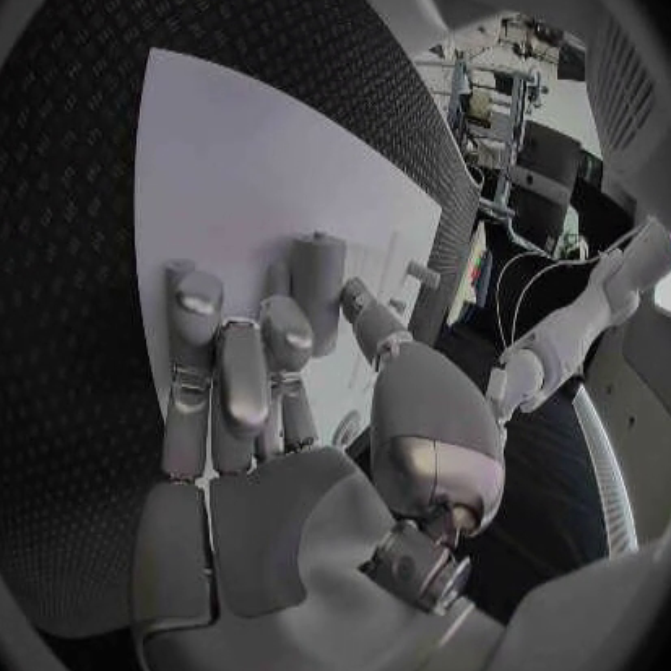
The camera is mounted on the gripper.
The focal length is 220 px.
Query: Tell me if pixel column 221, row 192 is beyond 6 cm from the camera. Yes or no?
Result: yes
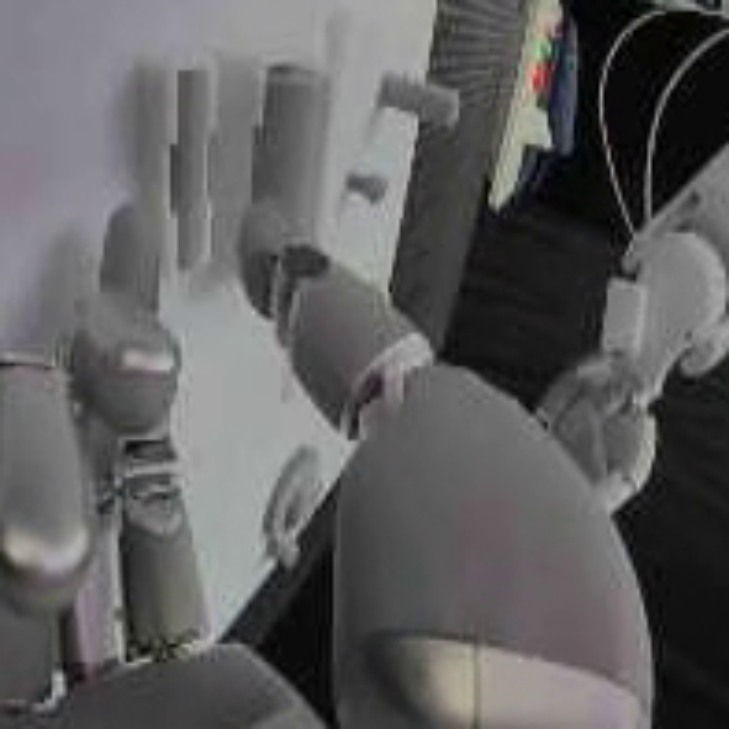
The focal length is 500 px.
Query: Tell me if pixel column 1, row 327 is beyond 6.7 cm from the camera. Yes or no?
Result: yes
